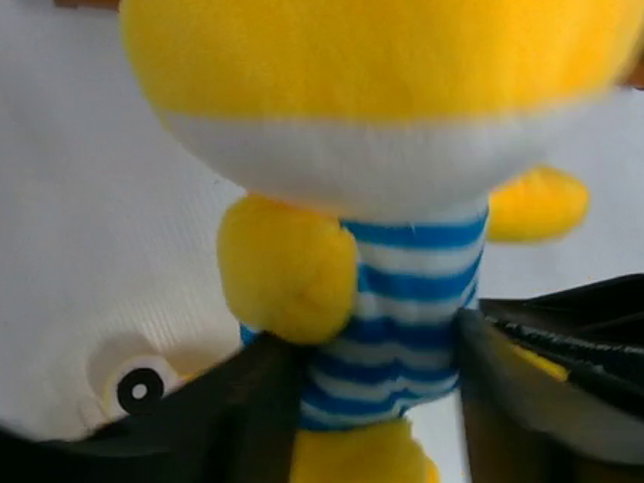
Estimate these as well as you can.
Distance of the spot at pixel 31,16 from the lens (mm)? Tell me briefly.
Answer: 318 mm or so.
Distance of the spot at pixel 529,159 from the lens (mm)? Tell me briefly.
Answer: 110 mm or so.
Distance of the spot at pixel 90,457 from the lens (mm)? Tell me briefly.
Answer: 45 mm or so.
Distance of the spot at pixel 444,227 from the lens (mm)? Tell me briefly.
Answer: 123 mm or so.
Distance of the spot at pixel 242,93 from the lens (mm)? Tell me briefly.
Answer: 104 mm or so.
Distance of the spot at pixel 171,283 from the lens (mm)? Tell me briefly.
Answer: 351 mm or so.
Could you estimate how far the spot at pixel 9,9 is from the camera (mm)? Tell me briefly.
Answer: I'd estimate 314 mm.
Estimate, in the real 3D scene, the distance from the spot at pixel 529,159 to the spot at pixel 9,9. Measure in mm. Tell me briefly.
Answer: Approximately 306 mm.
